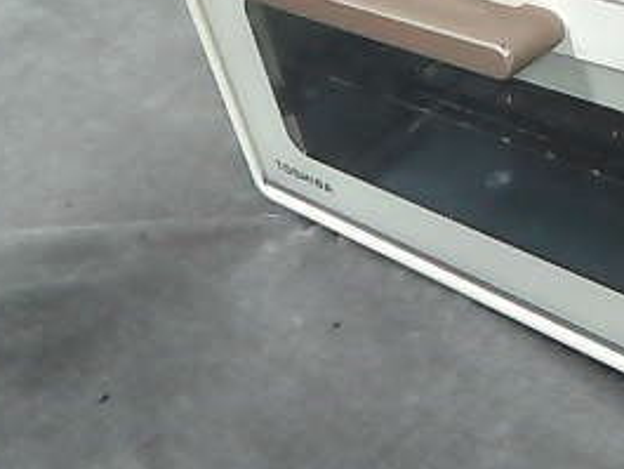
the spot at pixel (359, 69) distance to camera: 455 mm
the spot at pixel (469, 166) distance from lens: 430 mm
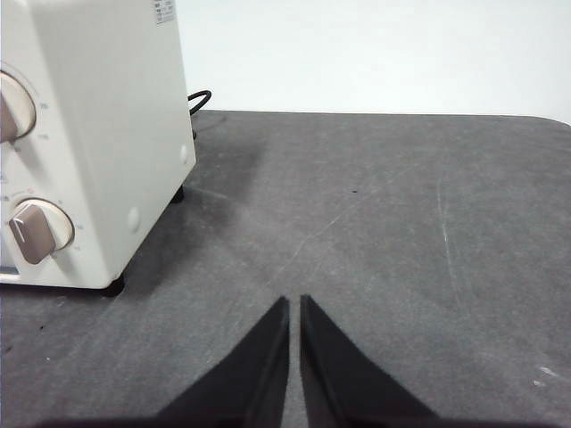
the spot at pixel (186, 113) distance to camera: 387 mm
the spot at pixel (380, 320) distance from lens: 285 mm
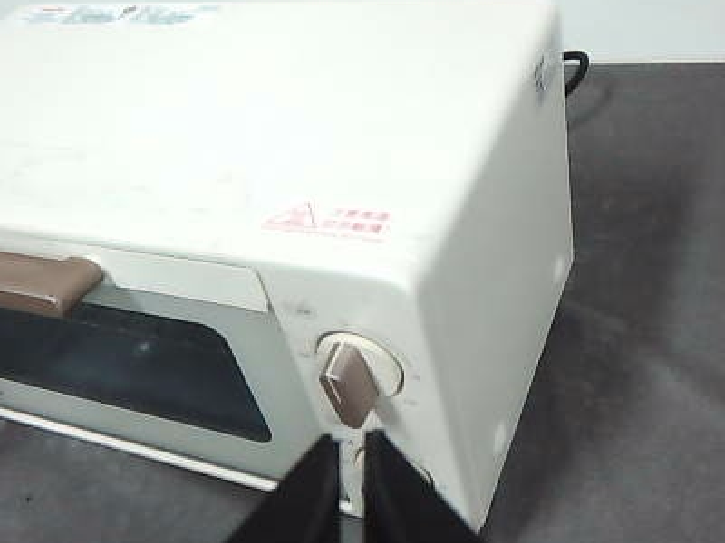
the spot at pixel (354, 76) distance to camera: 378 mm
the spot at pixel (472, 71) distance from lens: 360 mm
